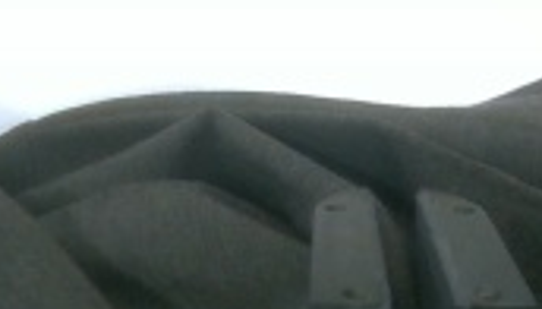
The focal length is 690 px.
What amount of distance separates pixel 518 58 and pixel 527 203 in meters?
0.164

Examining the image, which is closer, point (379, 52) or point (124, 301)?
point (124, 301)

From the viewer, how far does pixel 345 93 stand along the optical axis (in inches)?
11.24

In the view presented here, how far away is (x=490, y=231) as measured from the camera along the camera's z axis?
9.4 cm

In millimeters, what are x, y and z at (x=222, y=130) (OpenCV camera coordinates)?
(-11, -5, 163)

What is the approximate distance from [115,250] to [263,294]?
41mm

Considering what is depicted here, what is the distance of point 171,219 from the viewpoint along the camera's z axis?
157 millimetres

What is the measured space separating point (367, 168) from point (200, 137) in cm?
4.1

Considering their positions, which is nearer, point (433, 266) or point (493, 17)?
point (433, 266)

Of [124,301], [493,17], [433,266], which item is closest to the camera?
[433,266]

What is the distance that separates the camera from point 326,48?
0.987ft

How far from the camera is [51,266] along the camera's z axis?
0.152 meters

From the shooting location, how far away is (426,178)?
0.139 meters

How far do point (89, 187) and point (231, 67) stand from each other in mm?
144

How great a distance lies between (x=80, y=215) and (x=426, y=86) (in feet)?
0.528

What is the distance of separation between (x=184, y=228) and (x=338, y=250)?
67 mm

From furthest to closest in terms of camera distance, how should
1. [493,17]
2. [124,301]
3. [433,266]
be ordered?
[493,17], [124,301], [433,266]

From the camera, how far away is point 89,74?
32.3 cm

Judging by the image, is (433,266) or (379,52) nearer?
(433,266)

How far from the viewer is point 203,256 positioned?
0.482ft

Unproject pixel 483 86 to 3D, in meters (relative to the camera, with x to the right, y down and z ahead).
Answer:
(0.086, -0.027, 0.272)

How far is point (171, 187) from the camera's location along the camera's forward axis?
0.164 m

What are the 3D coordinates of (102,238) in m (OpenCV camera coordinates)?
(-0.039, 0.020, 0.163)
